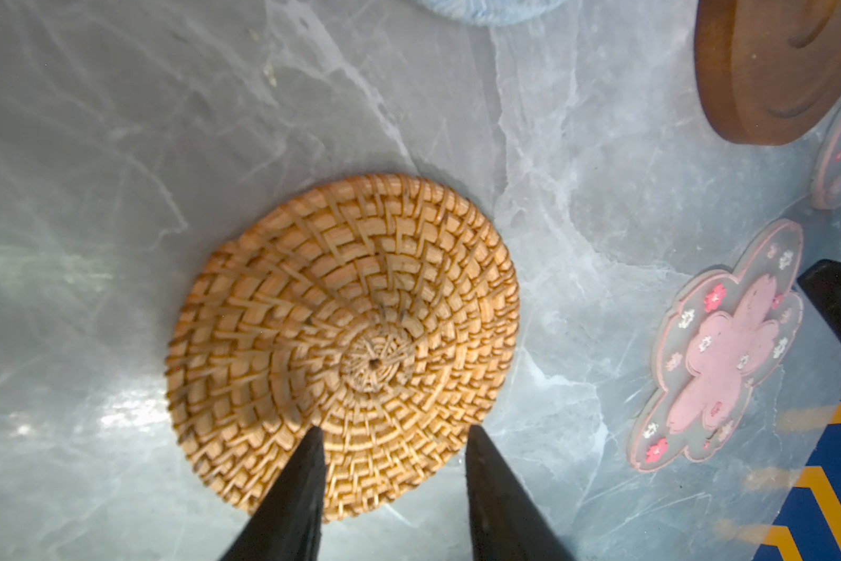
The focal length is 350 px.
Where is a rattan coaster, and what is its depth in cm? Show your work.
Pixel: (341, 317)
Edges: (186, 456), (502, 241)
Apparent span = √((502 − 186)² + (456 − 241)²) = 382 px
Real span ≈ 10.6 cm
Depth = focal length × real span / apparent span = 350 × 10.6 / 382 = 9.7 cm
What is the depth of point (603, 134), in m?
0.12
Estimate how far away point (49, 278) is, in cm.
7.5
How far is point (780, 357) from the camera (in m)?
0.25
